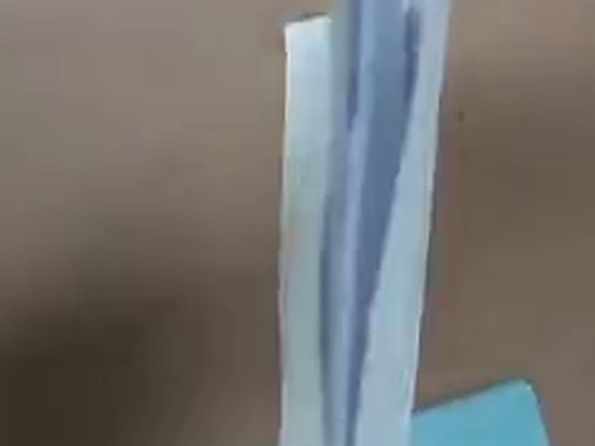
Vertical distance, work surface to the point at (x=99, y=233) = 0.0 cm.
